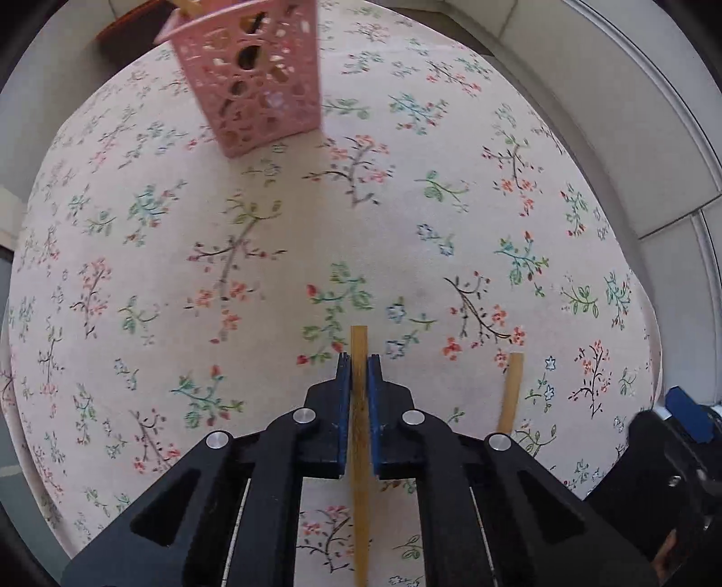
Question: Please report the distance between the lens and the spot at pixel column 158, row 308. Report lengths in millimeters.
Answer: Depth: 129mm.

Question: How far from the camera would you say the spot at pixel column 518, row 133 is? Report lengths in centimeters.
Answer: It's 17.7cm away.

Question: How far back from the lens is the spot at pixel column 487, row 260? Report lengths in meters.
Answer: Its depth is about 0.149m.

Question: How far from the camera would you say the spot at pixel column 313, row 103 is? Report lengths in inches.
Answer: I'd say 5.4in.

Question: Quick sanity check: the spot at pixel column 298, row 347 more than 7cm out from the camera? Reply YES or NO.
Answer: YES

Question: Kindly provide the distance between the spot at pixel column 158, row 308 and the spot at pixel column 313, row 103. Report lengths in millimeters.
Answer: The distance is about 151mm.

